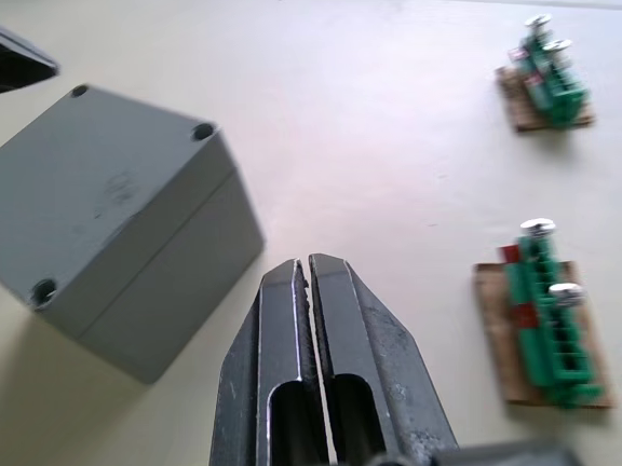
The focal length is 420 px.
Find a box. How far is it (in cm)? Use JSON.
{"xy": [111, 216], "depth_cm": 10.9}
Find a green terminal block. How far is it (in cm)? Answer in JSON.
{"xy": [558, 366], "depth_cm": 10.4}
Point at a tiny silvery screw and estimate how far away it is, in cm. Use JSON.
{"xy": [568, 293], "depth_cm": 10.8}
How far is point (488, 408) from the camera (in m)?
0.111
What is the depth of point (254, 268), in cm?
16.2
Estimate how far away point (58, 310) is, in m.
0.103
